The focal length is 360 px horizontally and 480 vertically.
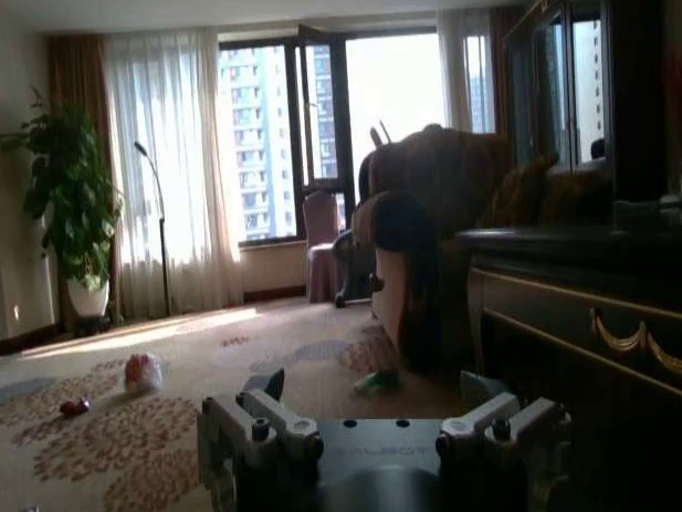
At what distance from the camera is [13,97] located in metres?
3.279

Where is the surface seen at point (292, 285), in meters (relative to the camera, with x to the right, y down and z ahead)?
(-0.564, 0.261, 4.191)

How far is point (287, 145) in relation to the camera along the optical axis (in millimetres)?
4319

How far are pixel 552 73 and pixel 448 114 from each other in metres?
1.087

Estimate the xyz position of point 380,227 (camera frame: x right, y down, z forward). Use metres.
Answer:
(0.181, -0.098, 1.642)

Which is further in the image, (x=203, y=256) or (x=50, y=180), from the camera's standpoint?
(x=203, y=256)

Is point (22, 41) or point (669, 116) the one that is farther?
point (22, 41)

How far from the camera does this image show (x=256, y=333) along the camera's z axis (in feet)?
8.964

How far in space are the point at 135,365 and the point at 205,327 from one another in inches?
50.13

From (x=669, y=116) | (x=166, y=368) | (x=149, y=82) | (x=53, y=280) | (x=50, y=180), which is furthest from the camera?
(x=149, y=82)

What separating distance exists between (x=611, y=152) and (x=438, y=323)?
194.1 cm

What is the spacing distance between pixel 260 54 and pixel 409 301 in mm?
3449

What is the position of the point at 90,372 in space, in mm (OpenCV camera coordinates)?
(-1580, 549, 2279)

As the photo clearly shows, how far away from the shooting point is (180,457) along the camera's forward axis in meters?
1.242

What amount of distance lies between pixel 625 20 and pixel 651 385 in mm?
2844

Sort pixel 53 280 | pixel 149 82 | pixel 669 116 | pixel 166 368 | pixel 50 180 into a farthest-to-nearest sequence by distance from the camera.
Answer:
pixel 149 82 → pixel 53 280 → pixel 50 180 → pixel 669 116 → pixel 166 368

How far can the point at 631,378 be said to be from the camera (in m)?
0.633

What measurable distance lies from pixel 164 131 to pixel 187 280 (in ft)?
4.139

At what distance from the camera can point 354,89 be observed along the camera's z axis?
4356 mm

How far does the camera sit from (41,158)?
10.695 feet

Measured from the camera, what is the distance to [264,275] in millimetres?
4177

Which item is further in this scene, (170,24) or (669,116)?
(170,24)

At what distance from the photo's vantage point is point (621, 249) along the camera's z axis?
2.066 feet
